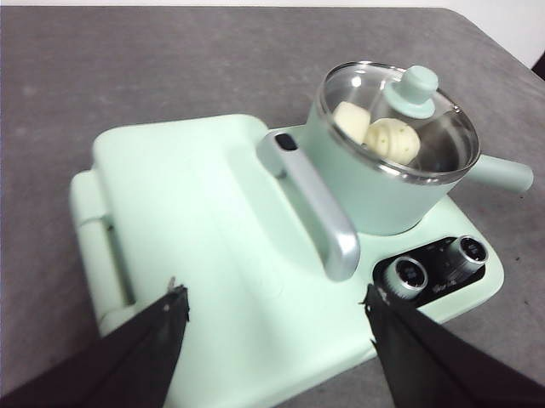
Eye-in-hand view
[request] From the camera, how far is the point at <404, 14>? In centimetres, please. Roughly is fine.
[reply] approx. 88cm
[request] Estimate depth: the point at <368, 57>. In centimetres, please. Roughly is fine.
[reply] approx. 72cm
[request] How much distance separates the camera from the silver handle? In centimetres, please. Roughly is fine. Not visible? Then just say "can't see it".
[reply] approx. 29cm
